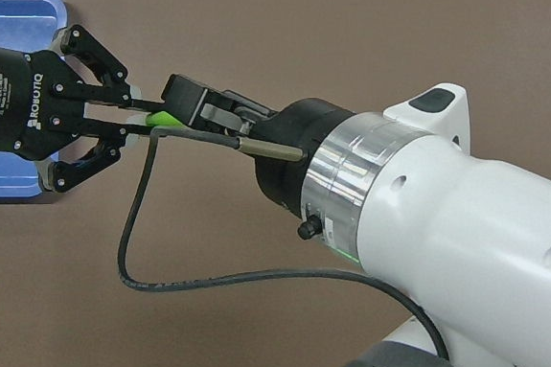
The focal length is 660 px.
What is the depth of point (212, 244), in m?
0.853
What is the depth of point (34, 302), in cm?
82.7
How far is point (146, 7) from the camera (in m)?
0.897
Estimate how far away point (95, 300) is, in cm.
83.9
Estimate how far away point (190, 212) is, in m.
0.858
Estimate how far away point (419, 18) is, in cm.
89.9
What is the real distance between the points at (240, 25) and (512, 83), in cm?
37.8
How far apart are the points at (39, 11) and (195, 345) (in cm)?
48.5
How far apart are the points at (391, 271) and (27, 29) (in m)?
0.741
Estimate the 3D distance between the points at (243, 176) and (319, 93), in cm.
14.9
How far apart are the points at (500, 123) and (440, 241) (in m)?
0.595
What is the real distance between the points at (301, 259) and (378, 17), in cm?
33.9
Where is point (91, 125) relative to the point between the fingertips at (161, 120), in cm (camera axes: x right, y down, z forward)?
-3.5, 0.2, -6.7
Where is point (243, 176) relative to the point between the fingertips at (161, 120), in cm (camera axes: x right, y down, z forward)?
2.6, 8.1, 27.6
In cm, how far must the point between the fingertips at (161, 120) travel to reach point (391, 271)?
32.2
